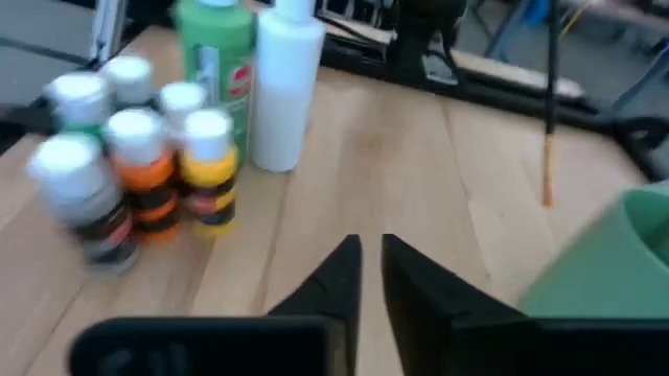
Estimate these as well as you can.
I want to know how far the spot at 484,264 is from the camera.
around 31.1 centimetres

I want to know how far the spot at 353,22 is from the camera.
around 58.5 centimetres

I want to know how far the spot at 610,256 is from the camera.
around 19.9 centimetres

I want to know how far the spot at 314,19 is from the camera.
around 24.3 centimetres

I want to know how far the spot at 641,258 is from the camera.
around 18.4 centimetres

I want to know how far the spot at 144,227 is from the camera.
around 23.4 centimetres

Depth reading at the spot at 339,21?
around 56.8 centimetres

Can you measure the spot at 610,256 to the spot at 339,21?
around 51.5 centimetres

